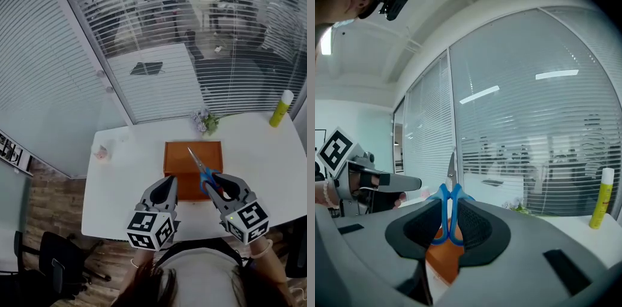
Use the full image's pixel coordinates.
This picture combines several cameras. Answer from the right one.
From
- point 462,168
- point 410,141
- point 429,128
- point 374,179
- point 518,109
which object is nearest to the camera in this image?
point 374,179

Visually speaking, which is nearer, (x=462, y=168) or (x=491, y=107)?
(x=491, y=107)

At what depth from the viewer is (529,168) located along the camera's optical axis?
0.41m

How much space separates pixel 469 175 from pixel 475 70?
76.5 cm

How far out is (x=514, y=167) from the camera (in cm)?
45.4

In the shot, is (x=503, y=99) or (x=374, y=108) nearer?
(x=503, y=99)

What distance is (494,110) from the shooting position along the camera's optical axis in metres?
0.50

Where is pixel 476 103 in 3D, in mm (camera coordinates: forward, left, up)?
(555, -60, 323)

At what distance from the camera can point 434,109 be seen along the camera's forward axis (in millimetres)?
772

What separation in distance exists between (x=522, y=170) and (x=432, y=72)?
4.316ft

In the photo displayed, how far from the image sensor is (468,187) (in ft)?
1.96

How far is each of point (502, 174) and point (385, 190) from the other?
1.644 ft

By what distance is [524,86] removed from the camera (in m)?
0.39

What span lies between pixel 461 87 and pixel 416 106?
2.435ft

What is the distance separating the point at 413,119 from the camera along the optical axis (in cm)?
101.0

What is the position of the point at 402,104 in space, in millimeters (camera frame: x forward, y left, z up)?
(1441, 1331, 1037)

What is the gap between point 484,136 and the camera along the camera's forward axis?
0.54 metres
